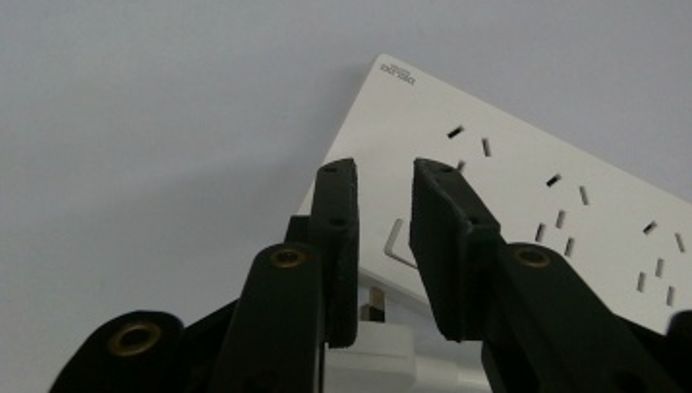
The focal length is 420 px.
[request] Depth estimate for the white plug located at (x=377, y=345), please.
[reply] About 12.8 cm
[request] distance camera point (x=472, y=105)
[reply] About 17.2 cm
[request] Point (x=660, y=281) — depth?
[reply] About 15.7 cm
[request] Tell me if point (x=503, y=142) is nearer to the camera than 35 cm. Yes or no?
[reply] Yes
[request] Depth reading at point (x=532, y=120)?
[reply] About 20.1 cm
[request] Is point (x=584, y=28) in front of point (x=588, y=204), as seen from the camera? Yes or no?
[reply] No
